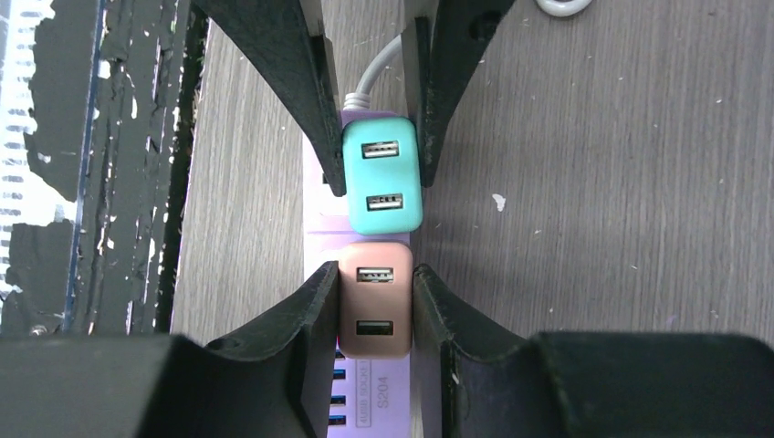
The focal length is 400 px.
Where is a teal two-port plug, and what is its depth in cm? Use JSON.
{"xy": [380, 139], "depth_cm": 13.5}
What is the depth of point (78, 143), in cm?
25.2
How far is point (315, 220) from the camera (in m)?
0.181
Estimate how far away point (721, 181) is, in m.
0.214
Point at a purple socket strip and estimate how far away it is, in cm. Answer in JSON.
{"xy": [371, 411], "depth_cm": 17.9}
